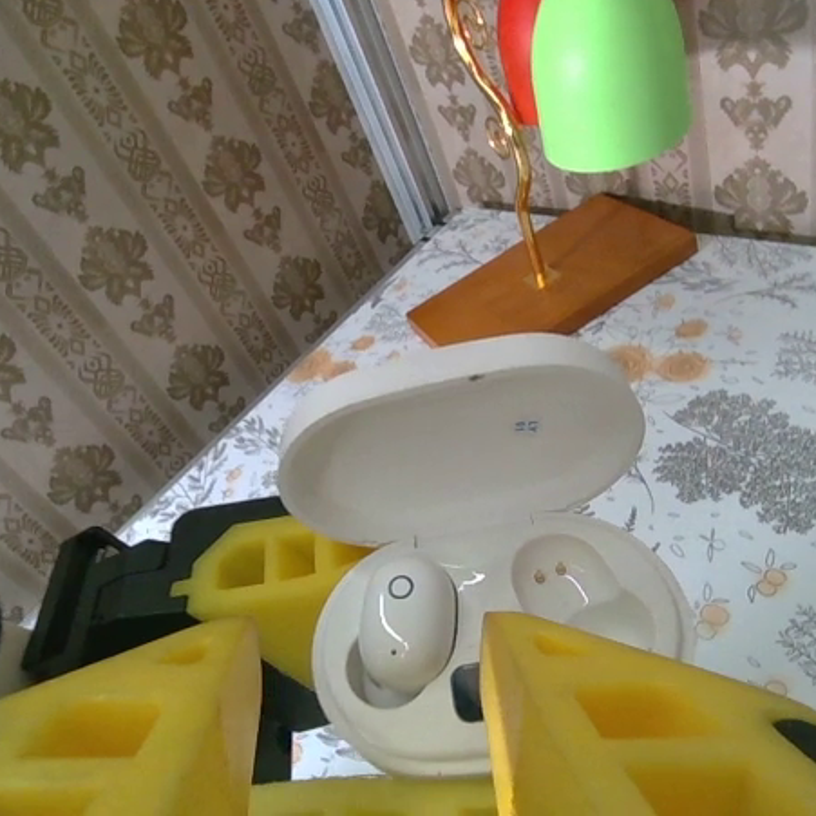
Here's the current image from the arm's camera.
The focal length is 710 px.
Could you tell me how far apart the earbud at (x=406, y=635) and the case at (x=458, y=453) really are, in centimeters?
About 3 centimeters.
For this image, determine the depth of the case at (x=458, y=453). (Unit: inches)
About 5 inches.
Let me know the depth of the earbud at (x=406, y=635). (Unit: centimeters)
About 11 centimeters.
